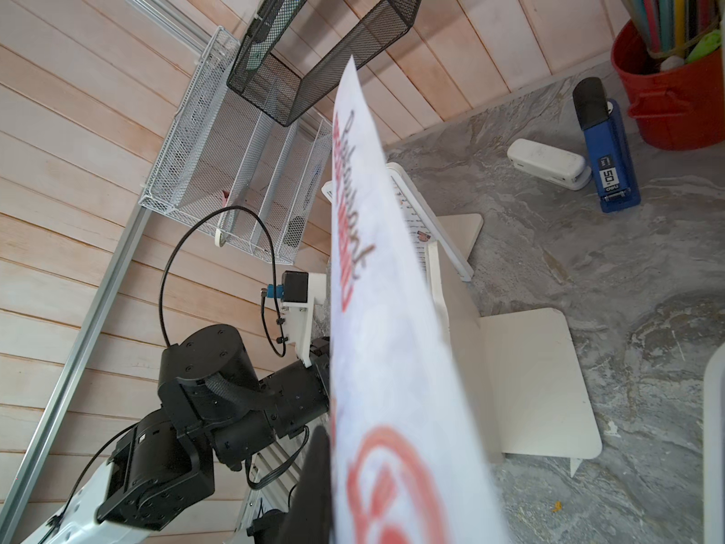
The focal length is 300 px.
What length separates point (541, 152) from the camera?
0.43 meters

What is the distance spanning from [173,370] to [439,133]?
62.9 cm

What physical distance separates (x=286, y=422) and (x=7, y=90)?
685mm

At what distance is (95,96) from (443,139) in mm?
673

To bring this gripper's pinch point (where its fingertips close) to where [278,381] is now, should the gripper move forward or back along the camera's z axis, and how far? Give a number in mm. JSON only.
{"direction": "forward", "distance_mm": 188}

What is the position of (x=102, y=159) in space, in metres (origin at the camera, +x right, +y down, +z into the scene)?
(-0.494, -0.199, 0.524)

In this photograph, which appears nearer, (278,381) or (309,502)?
(309,502)

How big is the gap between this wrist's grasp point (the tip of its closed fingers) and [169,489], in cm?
23.6

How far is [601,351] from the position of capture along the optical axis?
13.89 inches

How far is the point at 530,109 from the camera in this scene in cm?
51.2

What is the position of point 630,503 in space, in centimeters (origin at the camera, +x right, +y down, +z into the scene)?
(24.0, 19.5, 30.5)

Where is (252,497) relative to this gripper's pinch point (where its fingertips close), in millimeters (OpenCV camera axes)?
(-252, 447, 603)

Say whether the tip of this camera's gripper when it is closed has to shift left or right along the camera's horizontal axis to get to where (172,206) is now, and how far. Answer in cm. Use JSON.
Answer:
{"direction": "left", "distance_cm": 34.3}

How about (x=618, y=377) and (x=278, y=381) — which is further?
(x=618, y=377)

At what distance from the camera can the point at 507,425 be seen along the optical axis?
15.35 inches

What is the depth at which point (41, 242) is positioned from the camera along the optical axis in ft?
1.56

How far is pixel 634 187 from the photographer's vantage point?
37.4 centimetres

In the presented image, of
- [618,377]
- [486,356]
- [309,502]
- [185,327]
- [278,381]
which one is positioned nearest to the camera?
[309,502]

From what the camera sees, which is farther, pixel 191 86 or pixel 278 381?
pixel 191 86

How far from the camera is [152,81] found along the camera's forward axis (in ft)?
1.87

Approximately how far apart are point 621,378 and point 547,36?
0.45 meters

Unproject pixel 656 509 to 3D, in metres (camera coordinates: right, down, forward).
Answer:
(0.252, 0.191, 0.295)

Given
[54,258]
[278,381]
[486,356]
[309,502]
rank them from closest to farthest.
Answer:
[309,502], [278,381], [486,356], [54,258]

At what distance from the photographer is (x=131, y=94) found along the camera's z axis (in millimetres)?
549

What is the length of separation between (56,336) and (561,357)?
785 mm

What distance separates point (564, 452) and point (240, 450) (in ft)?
1.09

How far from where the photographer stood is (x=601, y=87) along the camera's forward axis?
0.39m
